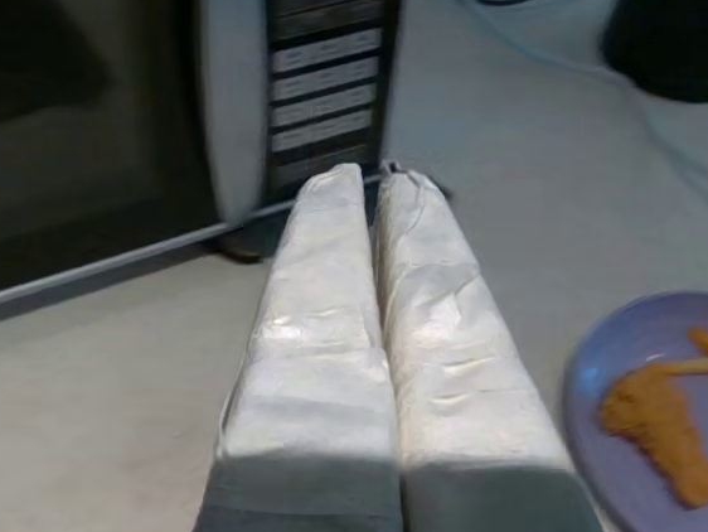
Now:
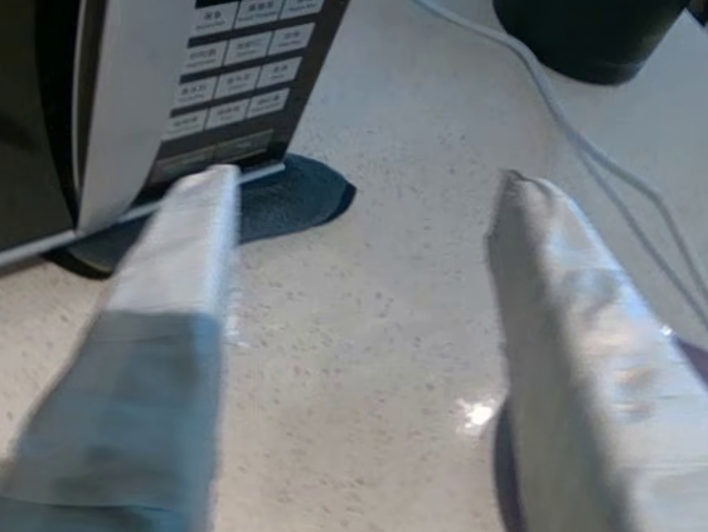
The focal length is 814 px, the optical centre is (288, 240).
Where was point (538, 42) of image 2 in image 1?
[639, 72]
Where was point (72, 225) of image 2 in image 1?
[219, 219]
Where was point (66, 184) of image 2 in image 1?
[209, 188]
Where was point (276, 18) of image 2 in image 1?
[343, 54]
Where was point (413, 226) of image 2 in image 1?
[504, 223]
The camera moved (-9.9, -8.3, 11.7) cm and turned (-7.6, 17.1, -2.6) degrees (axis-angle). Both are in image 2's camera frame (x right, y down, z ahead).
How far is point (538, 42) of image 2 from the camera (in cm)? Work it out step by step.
Match in image 1: (639, 72)
Lens distortion: small
With the camera's turn undone = (639, 72) rotated by (7.6, -17.1, 2.6) degrees = (393, -16)
Shift in x = 393 - 538 = -145 px
Pixels from centre = 393 - 288 = 105 px
Depth = (focal length * move right - pixels from centre * move ahead) / shift = (814 * (-9.9) - 105 * 11.7) / (-145) = (-8058.6 - 1228.5) / (-145) = -9287.1 / (-145) = 64.0 cm
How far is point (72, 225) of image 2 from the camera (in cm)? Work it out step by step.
Match in image 1: (219, 219)
Lens distortion: small
With the camera's turn undone = (219, 219) rotated by (7.6, -17.1, 2.6) degrees = (-39, 94)
Shift in y = 94 - 225 = -131 px
Pixels from centre = 94 - 240 = -146 px
Depth = (focal length * move down - pixels from centre * move ahead) / shift = (814 * (-8.3) - (-146) * 11.7) / (-131) = (-6756.2 - (-1708.2)) / (-131) = -5048 / (-131) = 38.5 cm
